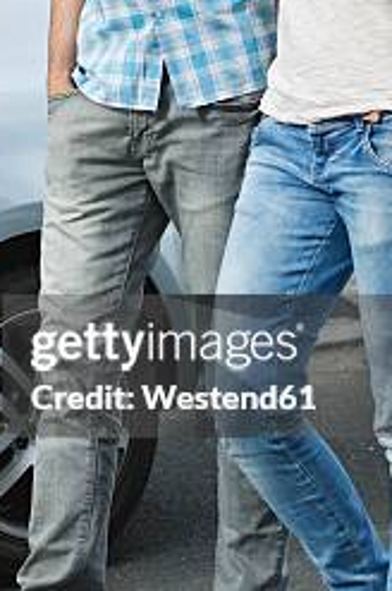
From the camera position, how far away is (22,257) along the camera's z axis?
15.3ft

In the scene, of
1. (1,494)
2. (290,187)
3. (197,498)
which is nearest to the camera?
(290,187)

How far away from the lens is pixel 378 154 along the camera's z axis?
348 cm

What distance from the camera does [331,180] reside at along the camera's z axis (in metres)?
3.54

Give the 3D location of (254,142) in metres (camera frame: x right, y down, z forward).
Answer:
(0.10, -0.25, 3.69)

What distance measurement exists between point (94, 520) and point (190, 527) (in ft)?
4.64

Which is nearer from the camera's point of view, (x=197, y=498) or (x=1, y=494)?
(x=1, y=494)

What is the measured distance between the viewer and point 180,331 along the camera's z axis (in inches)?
166

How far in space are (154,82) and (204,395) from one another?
573 mm

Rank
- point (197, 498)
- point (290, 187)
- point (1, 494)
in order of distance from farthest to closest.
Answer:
point (197, 498) → point (1, 494) → point (290, 187)

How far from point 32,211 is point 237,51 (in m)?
1.00

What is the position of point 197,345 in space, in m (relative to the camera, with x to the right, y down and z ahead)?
(0.00, 0.08, 3.88)

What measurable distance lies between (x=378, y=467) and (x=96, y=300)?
2.27 m

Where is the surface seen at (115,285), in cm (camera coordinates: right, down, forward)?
(-14, -2, 385)

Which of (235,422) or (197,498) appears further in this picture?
(197,498)

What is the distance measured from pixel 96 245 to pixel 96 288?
7 cm

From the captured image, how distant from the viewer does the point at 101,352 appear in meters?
3.87

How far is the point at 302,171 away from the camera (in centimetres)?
357

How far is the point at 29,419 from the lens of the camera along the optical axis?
4629 mm

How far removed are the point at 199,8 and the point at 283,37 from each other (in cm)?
18

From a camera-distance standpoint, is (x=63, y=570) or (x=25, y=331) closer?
(x=63, y=570)

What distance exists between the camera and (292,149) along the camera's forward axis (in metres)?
3.59

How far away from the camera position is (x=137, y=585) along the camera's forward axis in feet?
15.6
